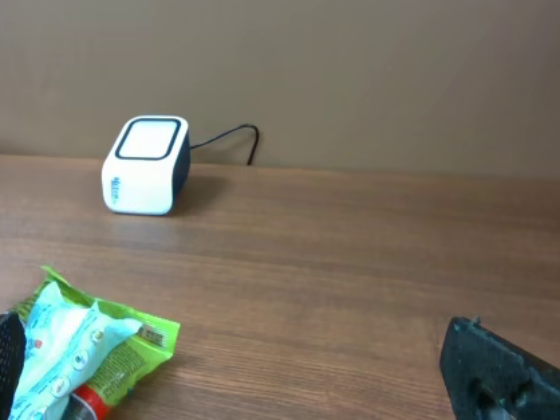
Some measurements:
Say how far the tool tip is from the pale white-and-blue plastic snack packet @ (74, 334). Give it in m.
0.219
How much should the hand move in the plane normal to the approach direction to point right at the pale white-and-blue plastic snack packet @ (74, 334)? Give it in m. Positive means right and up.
-0.103, -0.136
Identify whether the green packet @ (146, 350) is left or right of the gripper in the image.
left
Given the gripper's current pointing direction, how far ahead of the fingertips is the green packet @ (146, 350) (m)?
0.149
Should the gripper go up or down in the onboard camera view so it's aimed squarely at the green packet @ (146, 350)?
down
